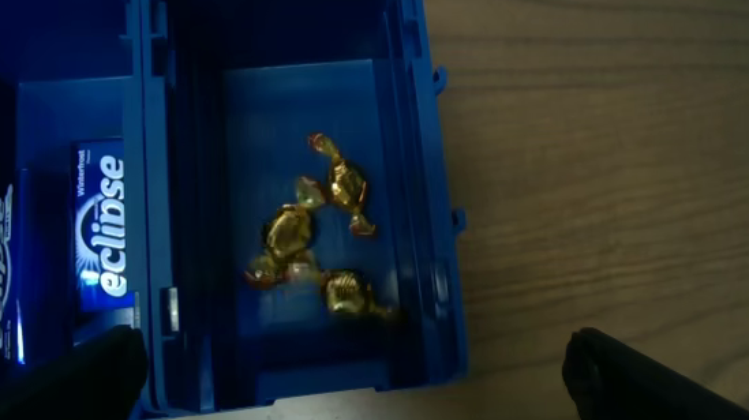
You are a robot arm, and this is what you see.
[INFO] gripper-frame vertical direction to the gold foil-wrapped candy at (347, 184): Down
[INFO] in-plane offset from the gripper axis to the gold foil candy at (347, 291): Left by 0.9 cm; down by 6.9 cm
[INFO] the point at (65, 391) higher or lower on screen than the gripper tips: Lower
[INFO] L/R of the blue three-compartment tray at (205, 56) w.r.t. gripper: Left
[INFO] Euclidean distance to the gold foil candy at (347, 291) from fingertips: 11.4 cm
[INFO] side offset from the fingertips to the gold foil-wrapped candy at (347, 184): Left by 1.0 cm
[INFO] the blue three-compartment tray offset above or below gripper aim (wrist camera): Up by 3.0 cm
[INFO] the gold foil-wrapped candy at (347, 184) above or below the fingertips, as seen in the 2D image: Above
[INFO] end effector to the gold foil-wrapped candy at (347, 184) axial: 12.3 cm
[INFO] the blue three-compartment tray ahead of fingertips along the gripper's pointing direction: 13.9 cm
